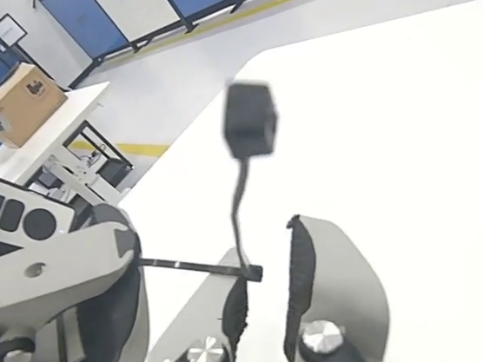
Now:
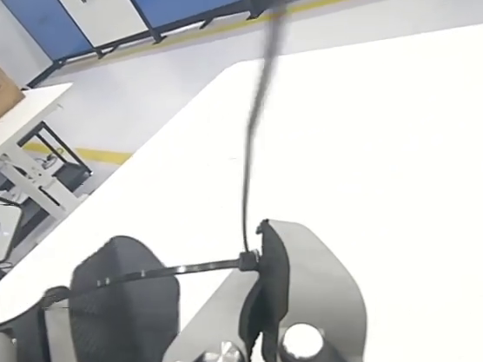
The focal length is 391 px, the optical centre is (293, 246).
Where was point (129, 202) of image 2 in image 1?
[168, 194]
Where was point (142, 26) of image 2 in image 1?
[174, 16]
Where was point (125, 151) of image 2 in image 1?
[163, 143]
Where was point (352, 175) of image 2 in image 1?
[374, 164]
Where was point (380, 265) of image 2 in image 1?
[401, 257]
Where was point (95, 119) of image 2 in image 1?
[135, 113]
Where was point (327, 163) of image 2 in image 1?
[349, 152]
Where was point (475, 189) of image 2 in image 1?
out of view
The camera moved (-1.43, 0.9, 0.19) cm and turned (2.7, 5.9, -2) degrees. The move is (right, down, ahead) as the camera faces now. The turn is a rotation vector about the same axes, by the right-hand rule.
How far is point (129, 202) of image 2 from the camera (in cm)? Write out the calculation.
In image 1: (168, 194)
Lens distortion: small
Without the rotation = (168, 194) rotated by (-2.7, -5.9, 2) degrees = (124, 206)
Disparity in x = 124 − 129 = -5 px, too small to triangulate
Estimated depth ≈ 48.2 cm
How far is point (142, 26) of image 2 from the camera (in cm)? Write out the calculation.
In image 1: (174, 16)
Lens distortion: small
Without the rotation = (174, 16) rotated by (-2.7, -5.9, 2) degrees = (140, 28)
Disparity in x = 140 − 142 = -2 px, too small to triangulate
Estimated depth ≈ 357.0 cm
